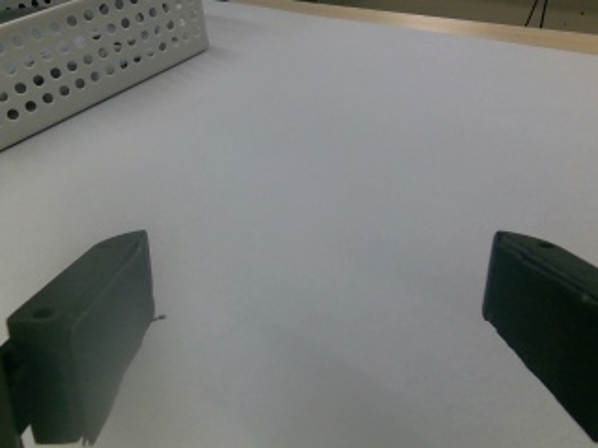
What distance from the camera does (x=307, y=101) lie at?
0.323 meters

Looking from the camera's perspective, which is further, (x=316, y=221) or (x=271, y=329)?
(x=316, y=221)

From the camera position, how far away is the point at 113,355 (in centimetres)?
7.4

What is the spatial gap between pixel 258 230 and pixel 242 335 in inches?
2.52

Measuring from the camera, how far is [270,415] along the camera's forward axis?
15.2 cm

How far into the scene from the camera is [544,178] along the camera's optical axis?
233 mm

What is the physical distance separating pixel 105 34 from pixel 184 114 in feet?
0.334

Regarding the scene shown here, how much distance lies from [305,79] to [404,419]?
0.938ft

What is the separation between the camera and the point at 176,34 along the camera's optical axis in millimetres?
391

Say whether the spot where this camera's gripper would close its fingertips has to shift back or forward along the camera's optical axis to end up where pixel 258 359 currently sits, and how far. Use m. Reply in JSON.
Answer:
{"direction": "forward", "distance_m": 0.056}

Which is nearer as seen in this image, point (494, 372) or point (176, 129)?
point (494, 372)

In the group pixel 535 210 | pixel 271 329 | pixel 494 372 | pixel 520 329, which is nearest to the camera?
pixel 520 329

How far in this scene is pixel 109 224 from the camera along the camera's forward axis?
0.237 m

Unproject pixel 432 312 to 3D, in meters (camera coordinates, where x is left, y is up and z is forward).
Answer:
(-0.057, -0.038, 0.177)

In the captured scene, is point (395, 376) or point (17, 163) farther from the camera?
point (17, 163)

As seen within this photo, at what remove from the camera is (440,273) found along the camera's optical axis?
192 millimetres

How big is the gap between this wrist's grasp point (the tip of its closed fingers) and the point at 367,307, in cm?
8.1

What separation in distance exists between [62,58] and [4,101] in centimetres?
5.6

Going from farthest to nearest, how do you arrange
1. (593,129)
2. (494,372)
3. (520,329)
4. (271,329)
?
(593,129) → (271,329) → (494,372) → (520,329)

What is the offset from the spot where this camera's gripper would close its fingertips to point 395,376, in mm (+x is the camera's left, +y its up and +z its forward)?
(-33, -53, 46)

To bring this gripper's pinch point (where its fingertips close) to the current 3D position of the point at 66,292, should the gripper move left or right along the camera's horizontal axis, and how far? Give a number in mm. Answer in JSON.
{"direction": "left", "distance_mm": 44}

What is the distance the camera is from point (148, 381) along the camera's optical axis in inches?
6.48

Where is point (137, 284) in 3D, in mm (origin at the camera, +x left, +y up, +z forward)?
(35, -13, 85)

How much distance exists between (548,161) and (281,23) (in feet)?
1.113

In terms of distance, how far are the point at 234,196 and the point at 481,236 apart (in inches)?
5.42

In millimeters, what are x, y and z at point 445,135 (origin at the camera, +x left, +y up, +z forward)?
(-96, 59, 272)

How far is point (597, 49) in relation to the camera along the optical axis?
0.380 m
